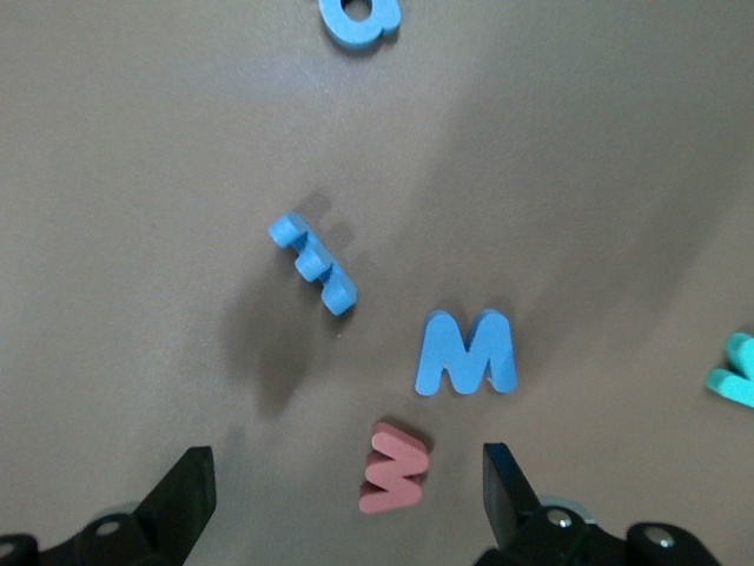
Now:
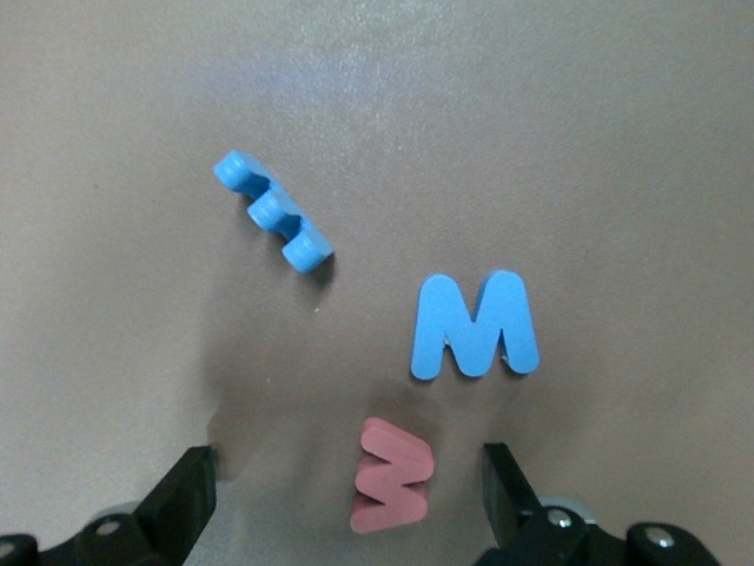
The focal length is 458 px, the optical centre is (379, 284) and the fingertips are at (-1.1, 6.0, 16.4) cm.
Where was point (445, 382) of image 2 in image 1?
[442, 397]
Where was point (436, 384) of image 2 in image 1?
[435, 399]
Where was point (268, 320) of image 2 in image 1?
[297, 342]
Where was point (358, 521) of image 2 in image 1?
[365, 503]
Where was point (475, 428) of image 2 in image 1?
[465, 432]
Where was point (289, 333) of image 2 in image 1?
[315, 354]
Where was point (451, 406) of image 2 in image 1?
[446, 415]
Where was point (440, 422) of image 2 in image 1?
[436, 427]
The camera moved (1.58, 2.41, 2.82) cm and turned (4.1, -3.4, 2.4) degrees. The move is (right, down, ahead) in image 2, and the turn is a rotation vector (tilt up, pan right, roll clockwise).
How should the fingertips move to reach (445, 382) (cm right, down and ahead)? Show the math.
Same point in image 1: (442, 397)
Lens distortion: small
Without the rotation = (442, 397) rotated by (-4.1, 3.4, -2.4) degrees = (477, 430)
Disparity in y = 430 - 382 = 48 px
Pixels from centre = 430 - 284 = 146 px
Depth = (focal length × move down - pixels from centre × move ahead) / disparity = (458 × 2.41 - 146 × 2.82) / 48 = (1103.78 - 411.72) / 48 = 692.06 / 48 = 14.4 cm
Right of the camera = (x - centre x) × depth / focal length = (445 - 379) × 14.4 / 458 = 2.1 cm
Down from the camera = (y - centre y) × depth / focal length = (382 - 284) × 14.4 / 458 = 3.1 cm
From the fingertips = (right, down, depth) - fingertips = (2.1, 3.1, 14.4) - (-1.1, 6.0, 16.4) = (3.2, -2.9, -2.0) cm
Would closing now pinch that exact spot? no
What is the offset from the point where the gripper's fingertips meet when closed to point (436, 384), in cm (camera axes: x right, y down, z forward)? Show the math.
Same point in image 1: (435, 399)
Lens distortion: small
Without the rotation = (435, 399) rotated by (-4.1, 3.4, -2.4) degrees = (470, 433)
Disparity in y = 433 - 384 = 49 px
Pixels from centre = 433 - 284 = 149 px
Depth = (focal length × move down - pixels from centre × move ahead) / disparity = (458 × 2.41 - 149 × 2.82) / 49 = (1103.78 - 420.18) / 49 = 683.6 / 49 = 14.0 cm
Right of the camera = (x - centre x) × depth / focal length = (436 - 379) × 14.0 / 458 = 1.7 cm
Down from the camera = (y - centre y) × depth / focal length = (384 - 284) × 14.0 / 458 = 3.1 cm
From the fingertips = (right, down, depth) - fingertips = (1.7, 3.1, 14.0) - (-1.1, 6.0, 16.4) = (2.8, -2.9, -2.4) cm
Would closing now pinch that exact spot? no
